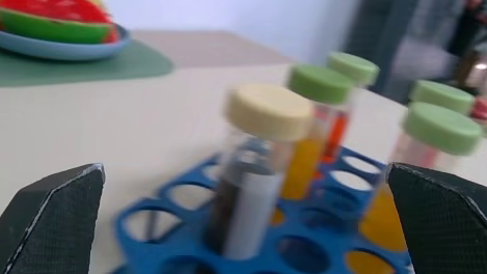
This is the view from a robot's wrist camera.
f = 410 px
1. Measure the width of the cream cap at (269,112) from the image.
~36 mm
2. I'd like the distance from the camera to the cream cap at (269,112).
~166 mm
